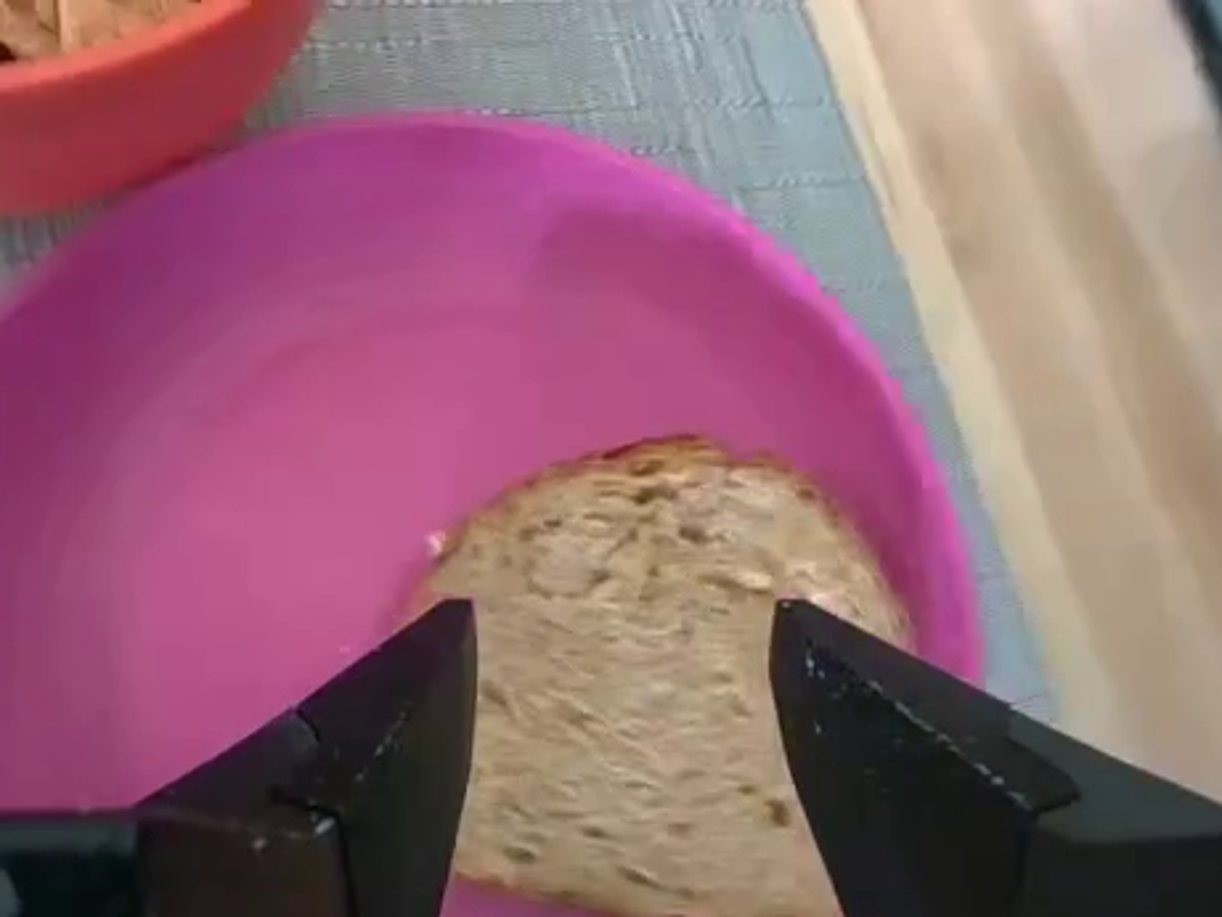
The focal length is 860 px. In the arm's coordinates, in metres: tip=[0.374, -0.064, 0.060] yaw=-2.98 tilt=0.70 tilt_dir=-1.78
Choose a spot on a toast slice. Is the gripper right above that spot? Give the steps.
Toast slice: pixel (650, 661)
Going straight down, the gripper lands at: (536, 663)
Offset right in the picture ≈ 0.021 m
Offset up in the picture ≈ 0.001 m
Picture right, in the arm's axes = (cos(yaw), sin(yaw)) = (cos(-2.98), sin(-2.98)) = (-0.987, -0.161)
Picture up, in the arm's axes = (-sin(yaw), cos(yaw)) = (0.161, -0.987)
Move = offset right × picture right + offset up × picture up = 0.021 × (-0.987, -0.161) + 0.001 × (0.161, -0.987) = (-0.021, -0.004) m
New position = tip + move = (0.374, -0.064) + (-0.021, -0.004) = (0.353, -0.068) m
Length of the move = √((-0.021)² + (-0.004)²) = 0.021 m
Lined up (within 0.02 m)? 0.021 ≥ 0.02, so no
